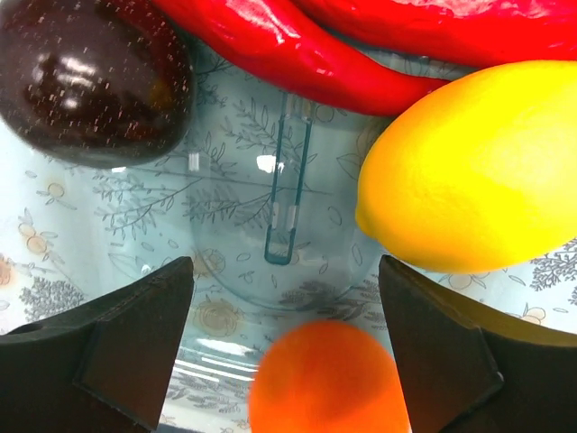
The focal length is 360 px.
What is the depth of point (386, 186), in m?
0.114
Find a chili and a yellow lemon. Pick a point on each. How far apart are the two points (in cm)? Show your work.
Chili: at (265, 36), depth ≈ 10.9 cm
Yellow lemon: at (467, 180), depth ≈ 10.0 cm
Difference across the image ≈ 7.4 cm
Depth difference = 10.9 - 10.0 = 0.9 cm
Total distance = sqrt(difference across the image^2 + depth difference^2) = sqrt(7.4^2 + 0.9^2) = 7.5 cm
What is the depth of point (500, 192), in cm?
9.8
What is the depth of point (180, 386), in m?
0.243
